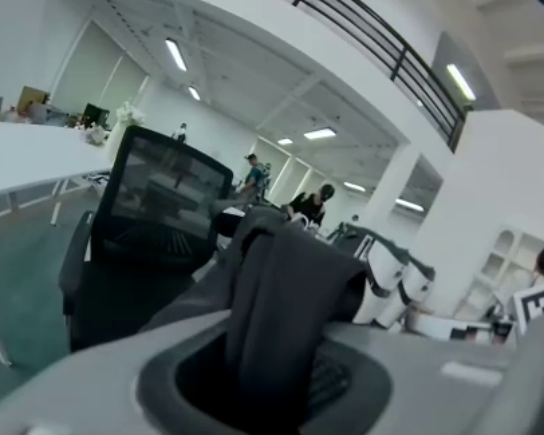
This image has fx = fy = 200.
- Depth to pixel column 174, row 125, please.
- Looks like 452.2 centimeters.
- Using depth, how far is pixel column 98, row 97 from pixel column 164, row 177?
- Straight line: 508.6 centimeters.
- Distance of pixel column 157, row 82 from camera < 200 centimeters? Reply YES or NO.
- NO
